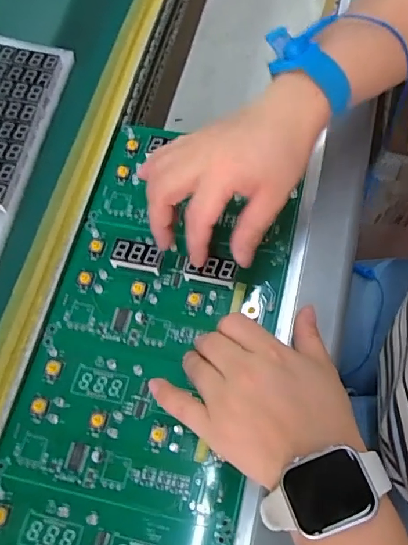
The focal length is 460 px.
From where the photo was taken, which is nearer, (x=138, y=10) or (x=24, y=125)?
(x=24, y=125)

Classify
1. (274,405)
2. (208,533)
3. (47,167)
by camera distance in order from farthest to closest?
(47,167)
(208,533)
(274,405)

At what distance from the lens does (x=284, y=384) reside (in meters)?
0.248

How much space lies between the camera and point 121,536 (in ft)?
0.923

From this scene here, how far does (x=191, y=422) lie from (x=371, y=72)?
262mm

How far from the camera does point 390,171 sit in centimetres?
73.2

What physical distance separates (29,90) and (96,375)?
0.250 meters

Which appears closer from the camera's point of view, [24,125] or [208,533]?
[208,533]

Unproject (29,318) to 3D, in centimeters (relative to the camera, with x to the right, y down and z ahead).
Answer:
(-13.0, 3.5, 34.7)

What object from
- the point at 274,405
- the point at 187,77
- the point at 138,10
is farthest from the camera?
the point at 187,77

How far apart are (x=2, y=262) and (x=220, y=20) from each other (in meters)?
0.426

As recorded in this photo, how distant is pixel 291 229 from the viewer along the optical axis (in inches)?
14.48

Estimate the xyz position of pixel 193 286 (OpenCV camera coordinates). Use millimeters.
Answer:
(-8, 11, 354)

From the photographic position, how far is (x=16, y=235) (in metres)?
0.380

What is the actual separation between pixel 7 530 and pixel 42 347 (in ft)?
0.410

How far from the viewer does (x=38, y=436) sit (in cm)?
31.3

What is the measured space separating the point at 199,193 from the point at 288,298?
10.1 centimetres

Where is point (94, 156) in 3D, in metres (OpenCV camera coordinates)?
(-0.094, -0.098, 0.414)

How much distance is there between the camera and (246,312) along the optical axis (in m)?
0.340

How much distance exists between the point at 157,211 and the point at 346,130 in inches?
6.53

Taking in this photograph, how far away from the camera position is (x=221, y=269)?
13.63 inches

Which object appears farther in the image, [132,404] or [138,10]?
[138,10]

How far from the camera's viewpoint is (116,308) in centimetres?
35.4
